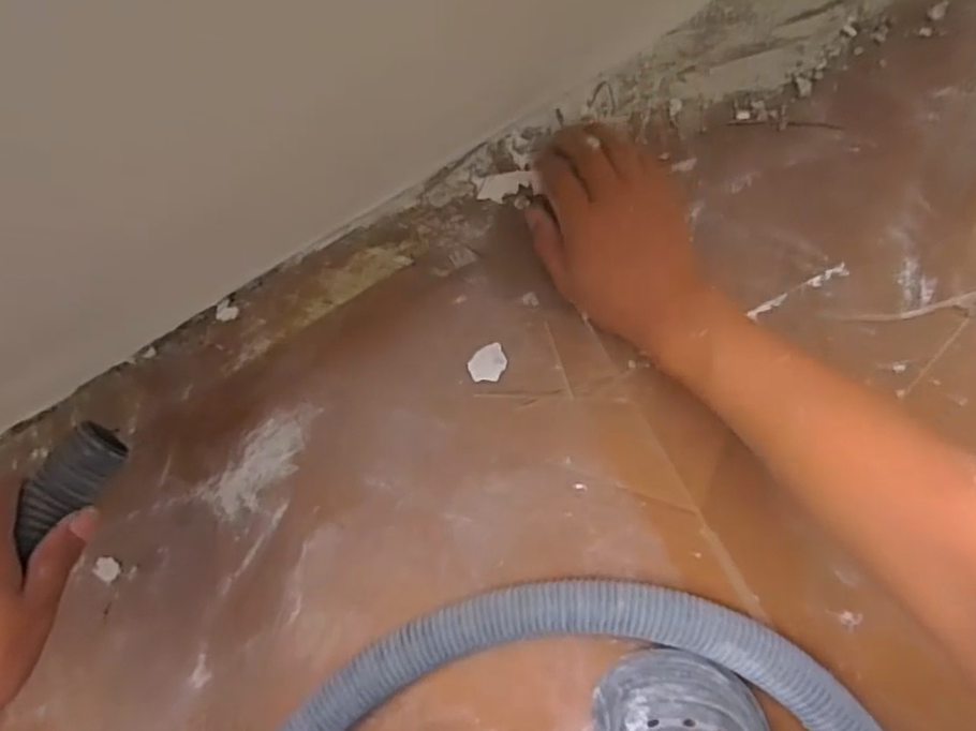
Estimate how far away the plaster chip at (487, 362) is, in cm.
52.6
